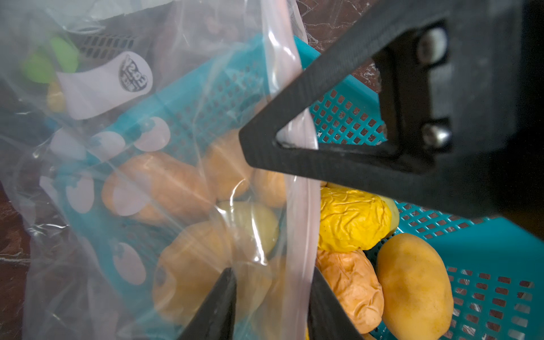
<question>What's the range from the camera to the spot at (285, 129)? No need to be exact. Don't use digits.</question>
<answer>Seventy-four millimetres</answer>
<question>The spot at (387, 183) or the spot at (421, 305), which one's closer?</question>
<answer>The spot at (387, 183)</answer>
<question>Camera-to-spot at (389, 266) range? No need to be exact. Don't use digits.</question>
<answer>One hundred eighty-four millimetres</answer>
